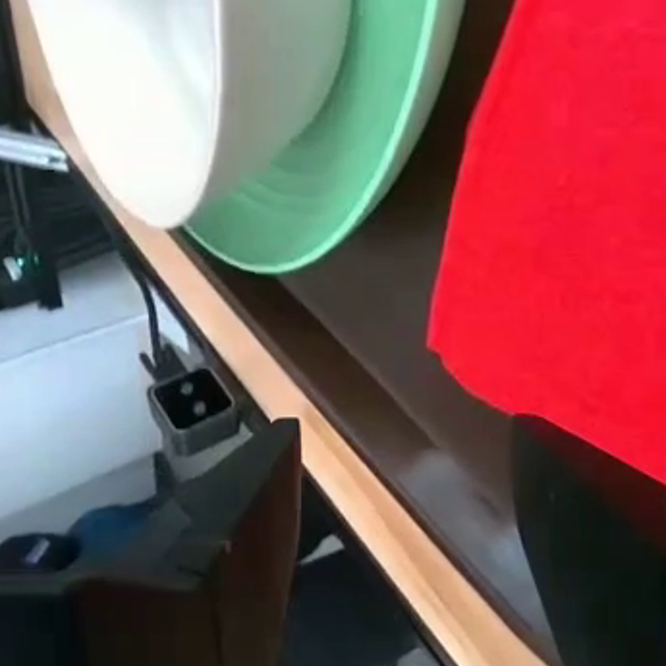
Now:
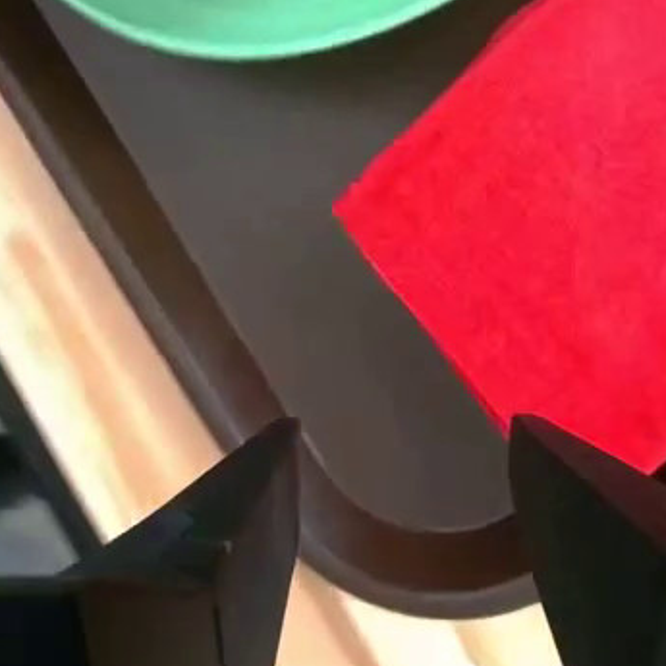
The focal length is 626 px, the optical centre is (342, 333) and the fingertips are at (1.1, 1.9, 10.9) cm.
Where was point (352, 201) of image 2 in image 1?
[436, 340]
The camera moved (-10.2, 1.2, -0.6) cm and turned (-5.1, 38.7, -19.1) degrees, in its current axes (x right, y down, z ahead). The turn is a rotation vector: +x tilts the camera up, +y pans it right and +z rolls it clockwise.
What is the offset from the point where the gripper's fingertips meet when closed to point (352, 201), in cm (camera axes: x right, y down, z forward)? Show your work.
Match in image 1: (436, 340)
Lens distortion: small
Without the rotation = (436, 340) rotated by (5.1, -38.7, 19.1) degrees = (-11, 235)
Parallax in x = -11 - 352 = -363 px
Pixels from centre = -11 - 342 = -353 px
Depth = (focal length * move right - pixels from centre * move ahead) / parallax = (626 * (-10.2) - (-353) * (-0.6)) / (-363) = (-6385.2 - 211.8) / (-363) = -6597 / (-363) = 18.2 cm
Right of the camera = (x - centre x) * depth / focal length = (352 - 342) * 18.2 / 626 = 0.3 cm
Down from the camera = (y - centre y) * depth / focal length = (201 - 333) * 18.2 / 626 = -3.8 cm
Offset = (right, down, depth) - fingertips = (0.3, -3.8, 18.2) - (1.1, 1.9, 10.9) = (-0.8, -5.7, 7.3) cm
Is that point where the fingertips would close? no
